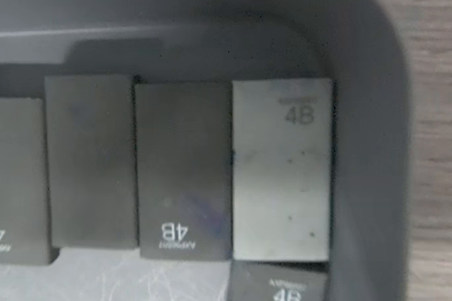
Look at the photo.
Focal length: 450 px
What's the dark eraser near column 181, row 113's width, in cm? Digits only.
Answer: 2.4
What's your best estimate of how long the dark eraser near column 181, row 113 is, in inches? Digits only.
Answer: 1.7
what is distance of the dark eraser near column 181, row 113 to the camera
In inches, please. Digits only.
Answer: 4.5
